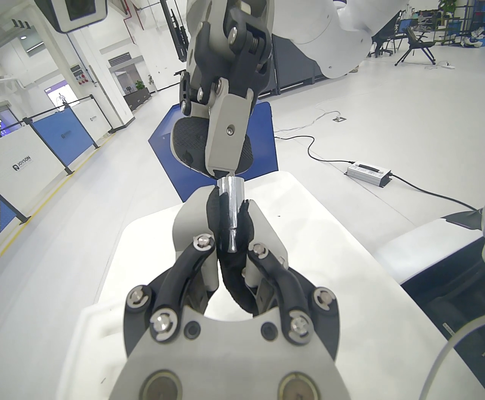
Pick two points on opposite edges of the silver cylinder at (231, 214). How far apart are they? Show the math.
Physical size ≈ 4.8 cm
Endpoints: (230, 176), (232, 252)
Size in the image = √((232 − 230)² + (252 − 176)²) = 76 px
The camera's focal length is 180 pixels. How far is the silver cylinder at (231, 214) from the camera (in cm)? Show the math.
Distance from the camera = focal length × physical size ÷ size in the image = 180 × 4.8 ÷ 76 = 11.4 cm
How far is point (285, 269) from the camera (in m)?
0.080
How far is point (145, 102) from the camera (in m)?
6.308
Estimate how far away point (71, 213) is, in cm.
222.8
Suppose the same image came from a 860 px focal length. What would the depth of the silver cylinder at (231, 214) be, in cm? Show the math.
Distance from the camera = focal length × physical size ÷ size in the image = 860 × 4.8 ÷ 76 = 54.3 cm
